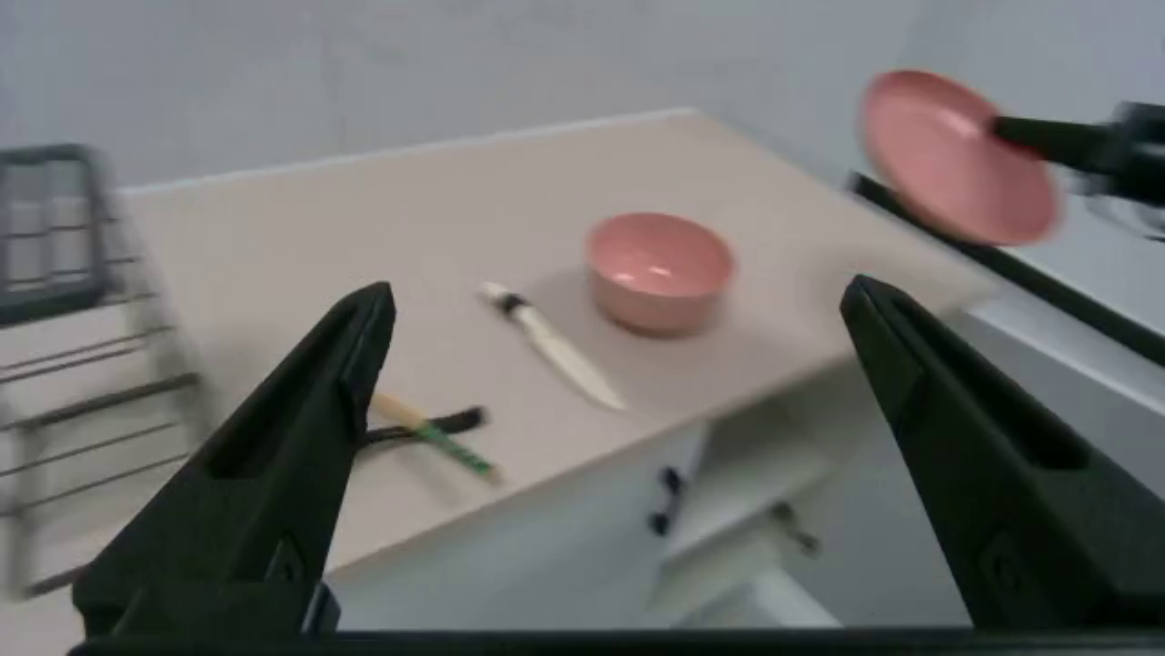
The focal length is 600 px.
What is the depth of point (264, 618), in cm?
6.8
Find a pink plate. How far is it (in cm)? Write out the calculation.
Location: (972, 183)
Edge pixels: (881, 77), (1026, 243)
Size in the image = √((1026 − 881)² + (243 − 77)²) = 220 px
Physical size ≈ 18.1 cm
Distance = focal length × physical size / size in the image = 600 × 18.1 / 220 = 49.4 cm
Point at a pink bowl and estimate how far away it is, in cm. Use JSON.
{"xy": [658, 256], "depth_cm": 63.9}
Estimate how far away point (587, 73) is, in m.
0.94
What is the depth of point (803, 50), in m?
1.15
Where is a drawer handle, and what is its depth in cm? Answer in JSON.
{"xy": [661, 520], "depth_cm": 63.2}
